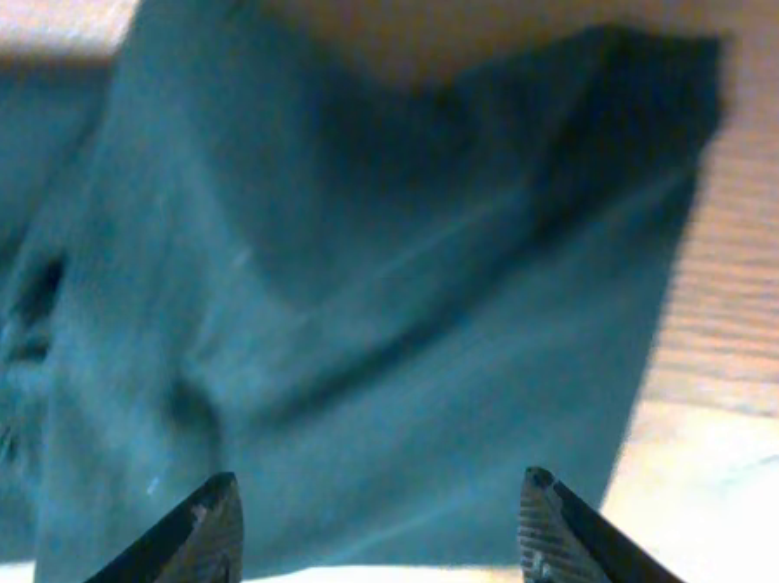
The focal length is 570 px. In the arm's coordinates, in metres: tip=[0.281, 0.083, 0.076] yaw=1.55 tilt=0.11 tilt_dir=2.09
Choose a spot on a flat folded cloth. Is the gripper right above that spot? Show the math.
Flat folded cloth: pixel (382, 294)
Going straight down, the gripper lands at: (350, 318)
Gap right in the picture ≈ 0.010 m
Gap up in the picture ≈ 0.007 m
Picture right, in the arm's axes = (cos(yaw), sin(yaw)) = (cos(1.55), sin(1.55)) = (0.021, 1.000)
Picture up, in the arm's axes = (-sin(yaw), cos(yaw)) = (-1.000, 0.021)
Move = gap right * picture right + gap up * picture up = 0.010 * (0.021, 1.000) + 0.007 * (-1.000, 0.021) = (-0.007, 0.010) m
New position = tip + move = (0.281, 0.083) + (-0.007, 0.010) = (0.274, 0.093) m
Length of the move = sqrt((-0.007)^2 + 0.010^2) = 0.012 m
Lined up (within 0.02 m)? 0.012 < 0.02, so yes
